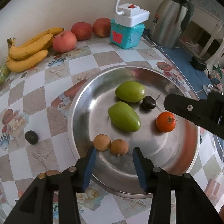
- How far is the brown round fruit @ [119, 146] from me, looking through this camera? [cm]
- Roughly 13.9 centimetres.
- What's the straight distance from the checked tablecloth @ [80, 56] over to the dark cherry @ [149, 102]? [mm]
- Roughly 206 millimetres.
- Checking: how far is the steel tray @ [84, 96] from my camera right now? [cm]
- Roughly 16.7 centimetres.
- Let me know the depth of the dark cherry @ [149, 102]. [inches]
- Roughly 7.1 inches.
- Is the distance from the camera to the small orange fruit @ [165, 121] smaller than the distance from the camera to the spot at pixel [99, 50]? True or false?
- True.
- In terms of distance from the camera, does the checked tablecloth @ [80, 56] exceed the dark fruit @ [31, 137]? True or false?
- True.
